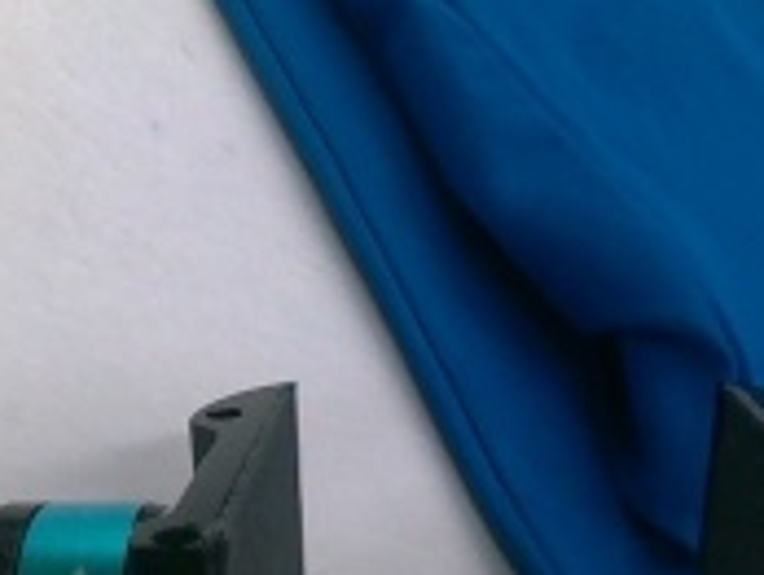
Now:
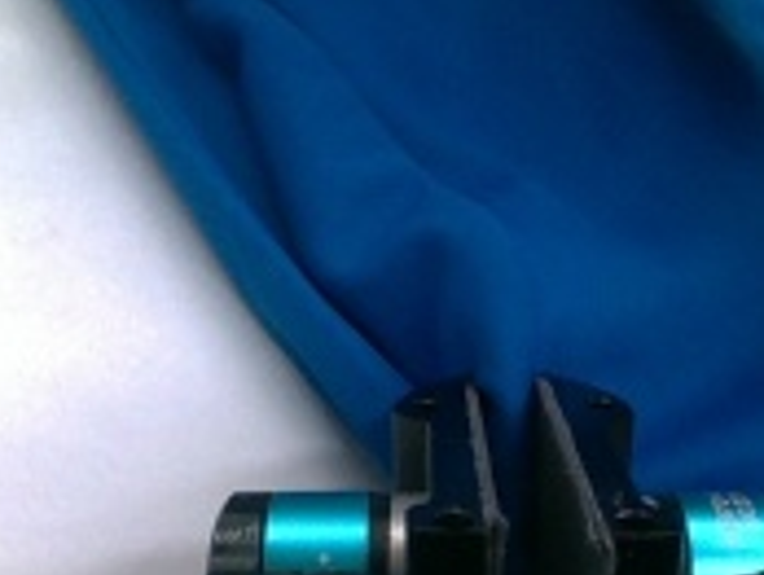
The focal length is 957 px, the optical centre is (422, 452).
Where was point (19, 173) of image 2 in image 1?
[197, 101]
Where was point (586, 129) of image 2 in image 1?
[639, 121]
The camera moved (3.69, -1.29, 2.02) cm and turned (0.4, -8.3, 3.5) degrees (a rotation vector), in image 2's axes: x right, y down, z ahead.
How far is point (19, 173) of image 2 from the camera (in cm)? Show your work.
Same point in image 1: (197, 101)
Lens distortion: small
Corrected for the turn = (197, 101) rotated by (-0.4, 8.3, -3.5) degrees = (320, 127)
Parallax in x = 320 - 19 = 301 px
Pixels from centre = 320 - 422 = -102 px
Depth = (focal length * move right - pixels from centre * move ahead) / parallax = (957 * 3.69 - (-102) * 2.02) / 301 = (3531.33 - (-206.04)) / 301 = 3737.37 / 301 = 12.4 cm
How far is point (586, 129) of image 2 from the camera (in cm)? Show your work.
Same point in image 1: (639, 121)
Lens distortion: small
Corrected for the turn = (639, 121) rotated by (-0.4, 8.3, -3.5) degrees = (768, 97)
Parallax in x = 768 - 586 = 182 px
Pixels from centre = 768 - 422 = 346 px
Depth = (focal length * move right - pixels from centre * move ahead) / parallax = (957 * 3.69 - 346 * 2.02) / 182 = (3531.33 - 698.92) / 182 = 2832.41 / 182 = 15.6 cm
